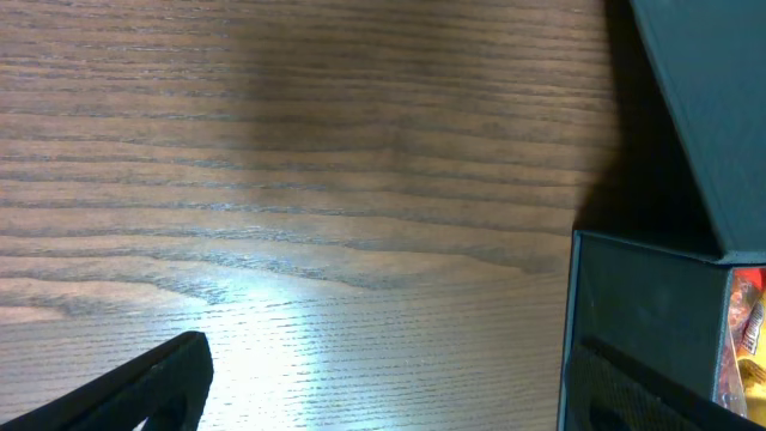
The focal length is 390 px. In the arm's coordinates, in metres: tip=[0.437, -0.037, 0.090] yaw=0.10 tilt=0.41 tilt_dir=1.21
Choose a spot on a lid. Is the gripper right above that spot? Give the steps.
Lid: at (703, 35)
Where the gripper would land: (346, 266)
Gap right in the picture ≈ 0.151 m
Gap up in the picture ≈ 0.107 m
Picture right, in the arm's axes = (cos(yaw), sin(yaw)) = (cos(0.10), sin(0.10)) = (0.995, 0.100)
Picture up, in the arm's axes = (-sin(yaw), cos(yaw)) = (-0.100, 0.995)
Move = gap right * picture right + gap up * picture up = 0.151 * (0.995, 0.100) + 0.107 * (-0.100, 0.995) = (0.140, 0.122) m
Target = tip + move = (0.437, -0.037) + (0.140, 0.122) = (0.577, 0.085) m
Distance to move = sqrt(0.140^2 + 0.122^2) = 0.186 m
Lined up (within 0.02 m)? 0.186 >= 0.02, so no
